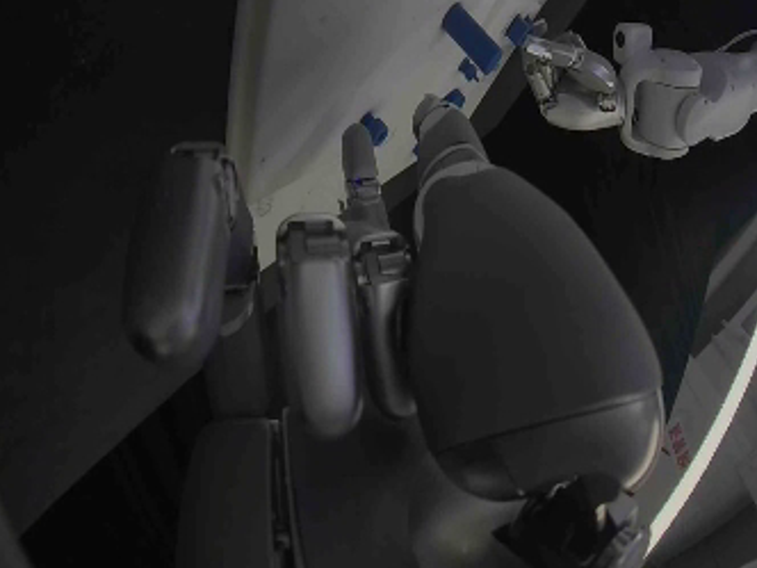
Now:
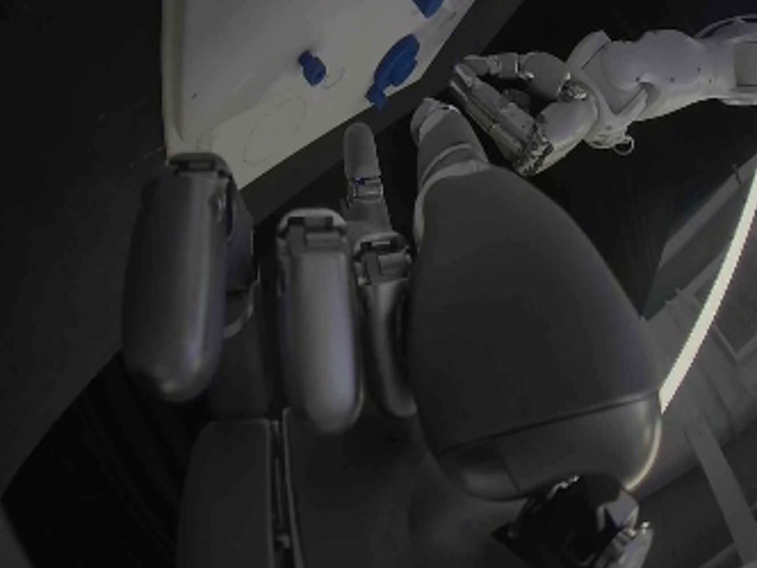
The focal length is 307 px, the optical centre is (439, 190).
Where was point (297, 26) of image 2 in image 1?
[361, 87]
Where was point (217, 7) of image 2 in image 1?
[290, 72]
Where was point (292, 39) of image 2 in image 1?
[356, 101]
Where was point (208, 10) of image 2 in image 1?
[282, 75]
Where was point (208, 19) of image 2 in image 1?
[281, 84]
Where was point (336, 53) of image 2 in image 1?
[393, 113]
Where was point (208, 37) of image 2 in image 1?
[280, 102]
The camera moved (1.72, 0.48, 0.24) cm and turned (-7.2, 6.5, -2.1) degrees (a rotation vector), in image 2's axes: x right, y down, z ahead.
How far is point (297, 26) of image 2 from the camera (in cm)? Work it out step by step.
Match in image 1: (361, 87)
Lens distortion: too large to triangulate
Depth ~ 13.7 cm
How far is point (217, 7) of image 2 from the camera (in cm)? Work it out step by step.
Match in image 1: (290, 72)
Lens distortion: too large to triangulate
Depth ~ 8.8 cm
